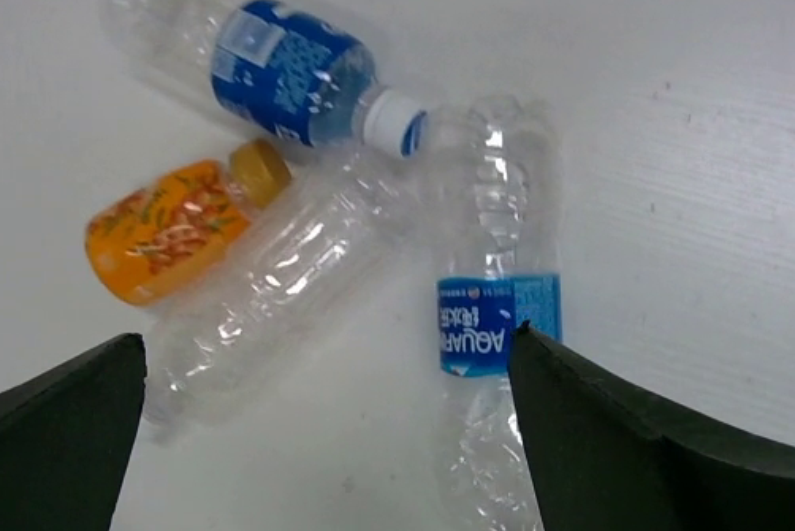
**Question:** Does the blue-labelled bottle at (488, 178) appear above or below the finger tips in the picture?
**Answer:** above

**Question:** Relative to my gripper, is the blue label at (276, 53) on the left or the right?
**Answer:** left

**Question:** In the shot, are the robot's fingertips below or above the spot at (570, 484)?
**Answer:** above

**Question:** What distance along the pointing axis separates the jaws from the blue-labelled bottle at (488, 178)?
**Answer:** about 0.162m

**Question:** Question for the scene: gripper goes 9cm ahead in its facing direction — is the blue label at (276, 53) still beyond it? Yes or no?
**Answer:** yes

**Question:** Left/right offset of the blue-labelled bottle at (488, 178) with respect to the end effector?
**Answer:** right 0.079m

